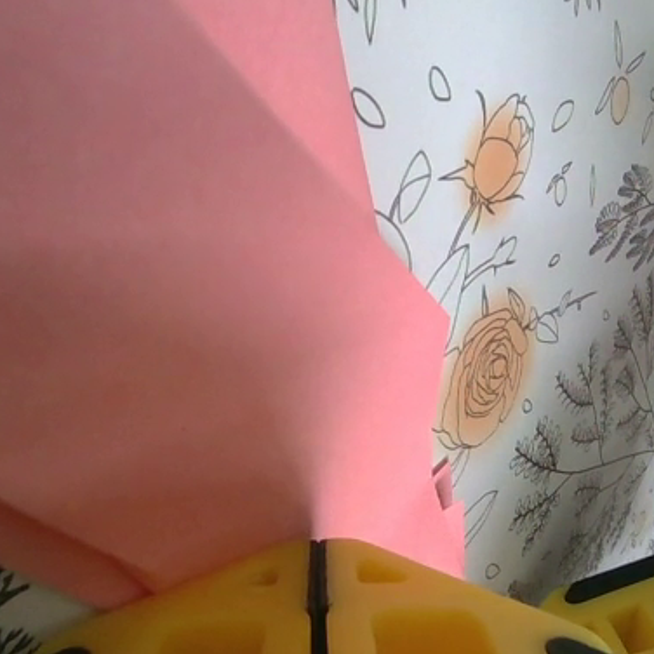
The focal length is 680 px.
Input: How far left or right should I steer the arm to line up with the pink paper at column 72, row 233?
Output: Left: 2.2 centimeters
